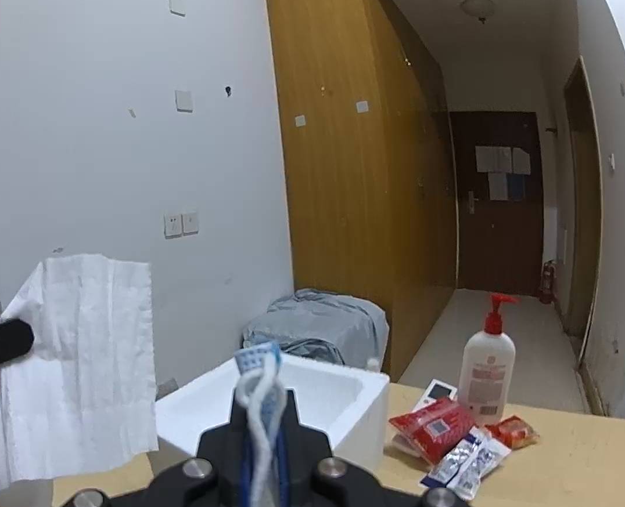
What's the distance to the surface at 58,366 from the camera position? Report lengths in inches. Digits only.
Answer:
5.2
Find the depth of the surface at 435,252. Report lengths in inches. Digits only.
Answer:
108.0
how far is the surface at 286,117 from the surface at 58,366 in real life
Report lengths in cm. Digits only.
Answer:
194.8
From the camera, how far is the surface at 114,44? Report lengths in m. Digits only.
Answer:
1.033
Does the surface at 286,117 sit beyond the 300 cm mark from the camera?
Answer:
no
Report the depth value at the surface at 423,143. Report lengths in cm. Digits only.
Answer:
243.1
